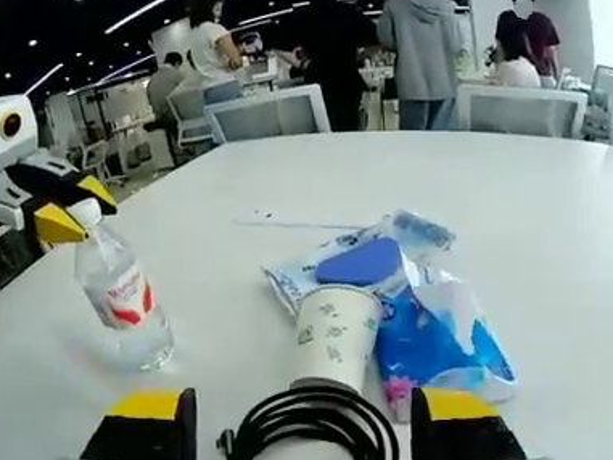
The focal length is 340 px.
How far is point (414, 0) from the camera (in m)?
1.47
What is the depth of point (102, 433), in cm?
6.7
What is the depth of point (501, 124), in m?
0.86
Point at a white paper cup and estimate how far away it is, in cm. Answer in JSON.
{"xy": [340, 314], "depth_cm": 25.5}
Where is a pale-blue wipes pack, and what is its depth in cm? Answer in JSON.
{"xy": [436, 341], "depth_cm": 24.1}
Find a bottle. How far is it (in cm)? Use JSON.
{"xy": [108, 272], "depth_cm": 25.2}
